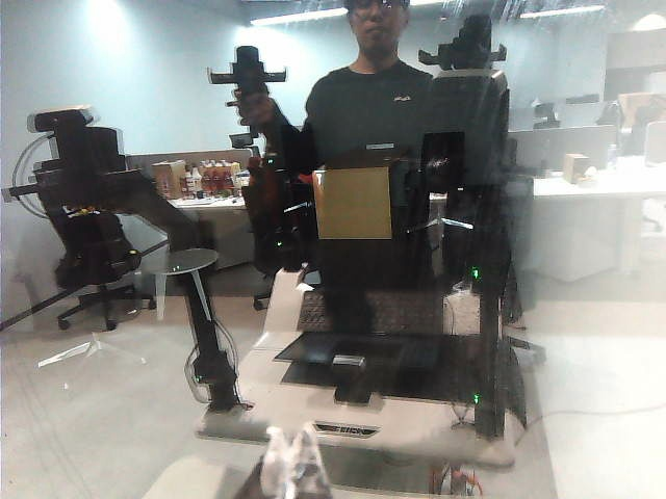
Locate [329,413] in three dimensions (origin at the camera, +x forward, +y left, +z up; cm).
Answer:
(108.8, 2.2, -38.0)

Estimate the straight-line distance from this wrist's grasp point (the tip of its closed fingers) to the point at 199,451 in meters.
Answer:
1.078

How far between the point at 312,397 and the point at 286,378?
0.377 feet

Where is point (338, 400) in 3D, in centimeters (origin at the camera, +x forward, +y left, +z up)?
(113.1, 0.1, -36.5)

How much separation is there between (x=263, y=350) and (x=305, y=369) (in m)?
0.181

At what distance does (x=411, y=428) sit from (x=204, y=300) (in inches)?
20.78

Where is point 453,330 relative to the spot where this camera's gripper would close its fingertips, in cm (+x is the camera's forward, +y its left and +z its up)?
(124.5, -33.2, -19.6)

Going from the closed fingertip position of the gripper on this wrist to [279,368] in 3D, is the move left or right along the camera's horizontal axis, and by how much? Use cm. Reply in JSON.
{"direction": "left", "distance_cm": 15.2}

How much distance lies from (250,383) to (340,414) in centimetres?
27.7

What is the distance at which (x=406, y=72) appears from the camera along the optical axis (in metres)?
1.426

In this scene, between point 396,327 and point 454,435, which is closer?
point 454,435

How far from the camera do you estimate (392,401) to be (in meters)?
1.109

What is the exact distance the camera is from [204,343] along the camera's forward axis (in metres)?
1.068

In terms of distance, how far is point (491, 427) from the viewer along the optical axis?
98.5cm

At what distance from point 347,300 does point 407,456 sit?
56.6cm

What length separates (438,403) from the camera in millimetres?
1087

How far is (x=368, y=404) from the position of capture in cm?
110.4

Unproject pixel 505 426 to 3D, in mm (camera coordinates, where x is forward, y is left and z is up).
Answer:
(1003, -350, -378)

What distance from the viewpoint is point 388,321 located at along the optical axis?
54.34 inches

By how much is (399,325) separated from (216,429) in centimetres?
56.8

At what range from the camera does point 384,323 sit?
1379mm

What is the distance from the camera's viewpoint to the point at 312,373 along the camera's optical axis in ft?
4.051
